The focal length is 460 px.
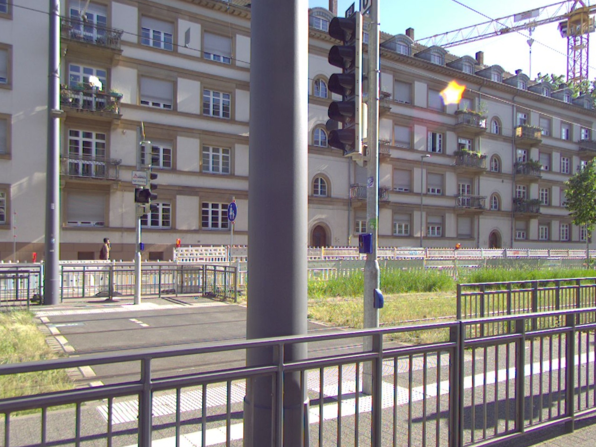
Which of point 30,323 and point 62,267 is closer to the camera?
point 30,323

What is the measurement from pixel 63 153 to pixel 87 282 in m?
10.1

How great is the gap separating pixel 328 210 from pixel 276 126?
95.6 feet

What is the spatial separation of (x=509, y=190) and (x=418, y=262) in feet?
90.4

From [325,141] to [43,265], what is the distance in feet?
31.6

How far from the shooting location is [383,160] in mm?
34577

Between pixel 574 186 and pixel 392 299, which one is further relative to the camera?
pixel 574 186

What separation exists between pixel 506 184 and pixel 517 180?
2137 mm

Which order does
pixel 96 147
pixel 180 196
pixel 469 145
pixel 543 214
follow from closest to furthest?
1. pixel 96 147
2. pixel 180 196
3. pixel 469 145
4. pixel 543 214

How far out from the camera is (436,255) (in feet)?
67.9

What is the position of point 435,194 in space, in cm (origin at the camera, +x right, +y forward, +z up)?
(1071, 3770, 219)

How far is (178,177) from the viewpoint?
25.6 meters

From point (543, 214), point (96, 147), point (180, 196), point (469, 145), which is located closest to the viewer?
point (96, 147)

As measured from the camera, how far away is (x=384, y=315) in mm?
10280

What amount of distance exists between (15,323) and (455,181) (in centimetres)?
3635

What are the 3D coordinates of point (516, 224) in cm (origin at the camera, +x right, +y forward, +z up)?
(1972, 4419, -11)

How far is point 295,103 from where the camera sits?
2.55 meters

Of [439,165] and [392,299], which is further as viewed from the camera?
[439,165]

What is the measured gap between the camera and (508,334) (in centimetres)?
813

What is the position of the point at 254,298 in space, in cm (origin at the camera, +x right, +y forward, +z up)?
(-116, 1218, -192)

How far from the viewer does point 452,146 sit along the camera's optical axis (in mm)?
39038

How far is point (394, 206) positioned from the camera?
35.2 metres

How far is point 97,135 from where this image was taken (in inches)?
935
